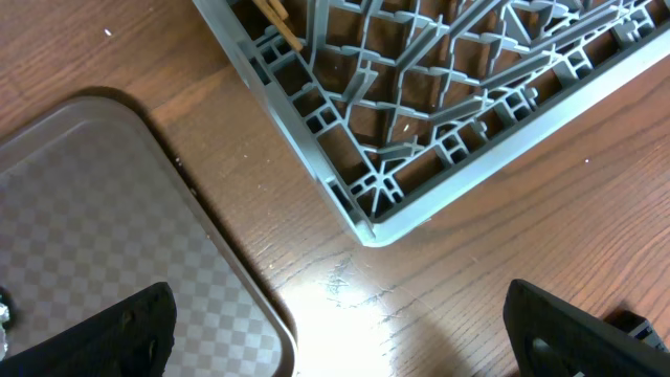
Sideways distance, fingertips to the grey rack located at 550,43? No need to be exact. Use a full sentence.
Lining my fingers up with the grey rack located at 550,43 takes a sideways move of 18cm right.
how far forward must the claw go to be level with the grey rack located at 550,43
No need to be exact. Use a full sentence.
Ignoring sideways offset, the grey rack located at 550,43 is ahead of the fingertips along the gripper's axis by 24cm.
